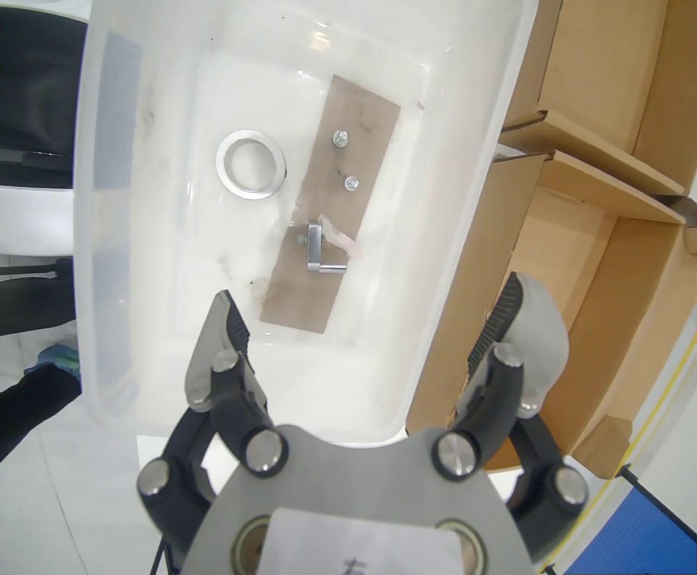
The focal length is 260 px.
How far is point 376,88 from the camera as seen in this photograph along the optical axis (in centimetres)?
20.7

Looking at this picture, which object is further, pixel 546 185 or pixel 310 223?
pixel 546 185

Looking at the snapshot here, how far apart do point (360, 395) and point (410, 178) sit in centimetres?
23.8

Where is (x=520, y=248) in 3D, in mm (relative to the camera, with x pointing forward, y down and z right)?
(279, -29, 173)

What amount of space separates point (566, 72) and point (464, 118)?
0.385ft

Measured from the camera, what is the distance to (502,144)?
24.5 centimetres

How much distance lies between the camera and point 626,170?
0.22 metres

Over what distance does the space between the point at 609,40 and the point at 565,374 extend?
38.8 cm

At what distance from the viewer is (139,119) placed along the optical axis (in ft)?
0.56

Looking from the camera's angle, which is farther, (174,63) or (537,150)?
(537,150)

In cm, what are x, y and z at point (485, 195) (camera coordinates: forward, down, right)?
(25.0, -7.8, 12.1)

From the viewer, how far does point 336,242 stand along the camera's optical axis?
0.24 meters

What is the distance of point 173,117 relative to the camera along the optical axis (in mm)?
178

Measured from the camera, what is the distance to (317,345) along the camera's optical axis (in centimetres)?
26.2

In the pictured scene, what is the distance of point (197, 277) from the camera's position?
214 millimetres

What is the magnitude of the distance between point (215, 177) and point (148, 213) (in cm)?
6.0

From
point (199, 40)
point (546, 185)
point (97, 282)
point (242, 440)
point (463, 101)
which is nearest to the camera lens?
point (242, 440)

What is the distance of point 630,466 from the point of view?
2179 mm

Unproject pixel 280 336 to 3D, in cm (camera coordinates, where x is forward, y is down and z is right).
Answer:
(24.9, 5.8, -7.5)

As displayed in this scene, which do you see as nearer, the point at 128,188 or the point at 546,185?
the point at 128,188

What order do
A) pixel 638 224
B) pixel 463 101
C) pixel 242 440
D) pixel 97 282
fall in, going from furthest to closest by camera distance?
pixel 638 224
pixel 463 101
pixel 97 282
pixel 242 440

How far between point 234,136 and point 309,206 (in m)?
0.08

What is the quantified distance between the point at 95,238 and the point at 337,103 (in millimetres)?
219
